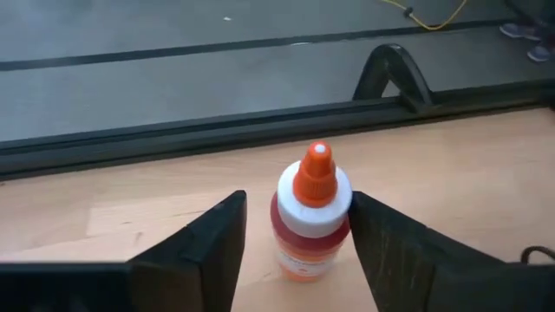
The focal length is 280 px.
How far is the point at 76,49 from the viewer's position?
1.450m

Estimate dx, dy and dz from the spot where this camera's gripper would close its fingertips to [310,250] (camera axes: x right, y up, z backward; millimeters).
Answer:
(3, -19, -1)

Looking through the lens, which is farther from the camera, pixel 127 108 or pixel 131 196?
pixel 127 108

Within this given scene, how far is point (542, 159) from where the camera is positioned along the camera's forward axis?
0.235 metres

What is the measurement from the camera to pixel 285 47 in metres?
1.545

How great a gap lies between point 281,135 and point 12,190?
192 millimetres

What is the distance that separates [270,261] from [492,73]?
75.39 inches

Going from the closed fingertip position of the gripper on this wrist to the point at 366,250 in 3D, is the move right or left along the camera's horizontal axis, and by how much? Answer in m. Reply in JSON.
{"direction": "right", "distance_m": 0.017}

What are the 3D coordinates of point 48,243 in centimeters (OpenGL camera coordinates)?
(-14.3, -5.6, -17.5)

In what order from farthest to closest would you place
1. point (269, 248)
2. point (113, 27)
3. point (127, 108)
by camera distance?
1. point (113, 27)
2. point (127, 108)
3. point (269, 248)

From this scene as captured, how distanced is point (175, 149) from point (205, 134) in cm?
2.4

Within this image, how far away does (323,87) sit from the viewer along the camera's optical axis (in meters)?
1.393

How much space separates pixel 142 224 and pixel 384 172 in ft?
0.588

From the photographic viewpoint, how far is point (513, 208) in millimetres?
208

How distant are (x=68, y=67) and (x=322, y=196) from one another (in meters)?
1.733

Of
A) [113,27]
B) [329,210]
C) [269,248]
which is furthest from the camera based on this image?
[113,27]

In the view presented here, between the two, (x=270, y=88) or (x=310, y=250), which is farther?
(x=270, y=88)

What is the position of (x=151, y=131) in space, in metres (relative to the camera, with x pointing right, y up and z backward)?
(-0.091, 0.018, -0.204)

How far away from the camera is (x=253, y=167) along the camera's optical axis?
0.214 meters

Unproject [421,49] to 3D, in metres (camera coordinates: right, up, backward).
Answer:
(0.845, 0.616, -1.624)

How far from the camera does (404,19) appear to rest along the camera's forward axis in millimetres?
1786

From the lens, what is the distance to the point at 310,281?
0.169 m

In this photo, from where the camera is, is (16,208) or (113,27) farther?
(113,27)

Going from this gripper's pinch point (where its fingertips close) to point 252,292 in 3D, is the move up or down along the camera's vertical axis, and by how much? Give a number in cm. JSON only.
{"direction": "down", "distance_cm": 6.3}

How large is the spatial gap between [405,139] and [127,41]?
1671 mm

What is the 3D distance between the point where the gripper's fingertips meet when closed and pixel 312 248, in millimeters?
18

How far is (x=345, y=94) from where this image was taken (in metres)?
1.381
